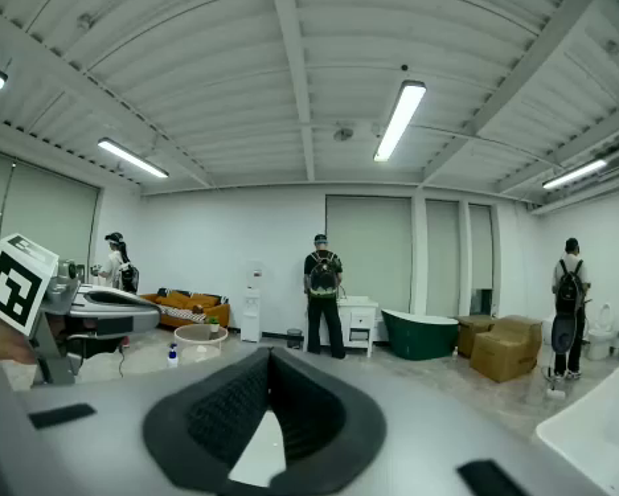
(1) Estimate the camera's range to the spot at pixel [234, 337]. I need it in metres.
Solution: Maybe 3.20 m.
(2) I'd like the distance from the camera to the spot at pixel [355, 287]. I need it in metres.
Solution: About 3.66 m from the camera.
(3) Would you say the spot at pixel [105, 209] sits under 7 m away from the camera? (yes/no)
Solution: Yes.
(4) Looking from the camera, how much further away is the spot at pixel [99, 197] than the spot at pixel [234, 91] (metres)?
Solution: Roughly 1.08 m farther from the camera.
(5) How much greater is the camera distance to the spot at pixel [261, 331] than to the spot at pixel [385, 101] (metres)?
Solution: About 1.60 m.
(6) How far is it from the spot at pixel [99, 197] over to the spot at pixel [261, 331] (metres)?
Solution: Roughly 4.47 m.
